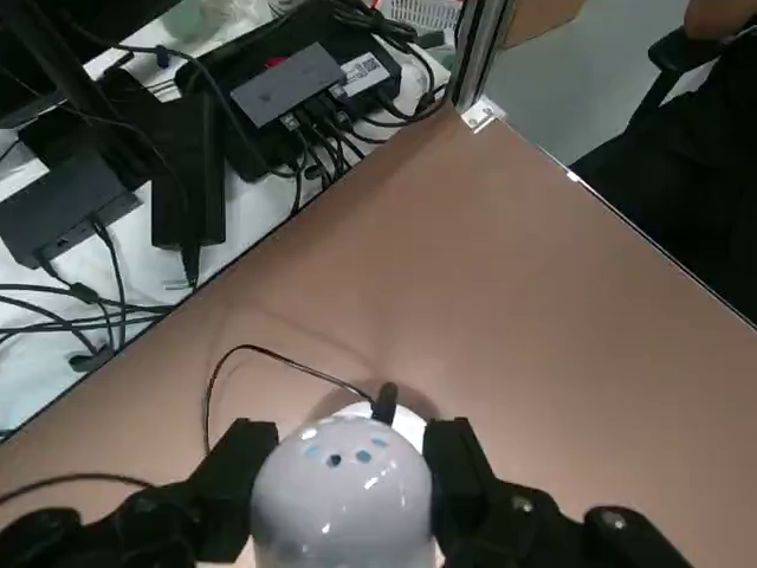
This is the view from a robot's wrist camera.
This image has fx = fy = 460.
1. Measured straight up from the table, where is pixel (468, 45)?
11.6 centimetres
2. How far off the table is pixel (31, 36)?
21.8 centimetres
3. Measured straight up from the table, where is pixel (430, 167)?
0.0 centimetres
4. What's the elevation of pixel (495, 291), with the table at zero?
0.0 centimetres
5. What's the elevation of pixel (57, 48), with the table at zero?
19.6 centimetres
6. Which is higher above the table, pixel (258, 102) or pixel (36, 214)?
Pixel (258, 102)
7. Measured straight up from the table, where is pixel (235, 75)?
4.2 centimetres
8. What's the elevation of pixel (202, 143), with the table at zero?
7.1 centimetres
